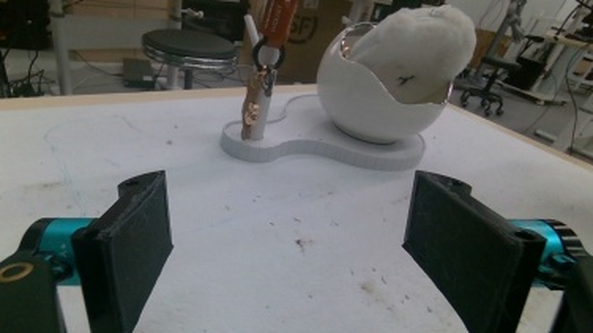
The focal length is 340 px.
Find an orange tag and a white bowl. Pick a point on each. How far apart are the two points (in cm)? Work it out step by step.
Orange tag: at (278, 38), depth ≈ 27.4 cm
White bowl: at (380, 120), depth ≈ 33.0 cm
Offset across the image ≈ 11.6 cm
Depth offset = 33.0 - 27.4 = 5.6 cm
Total distance = √(offset across the image² + depth offset²) = √(11.6² + 5.6²) = 12.9 cm
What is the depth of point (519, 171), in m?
0.420
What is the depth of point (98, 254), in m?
0.068
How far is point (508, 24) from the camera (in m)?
3.169
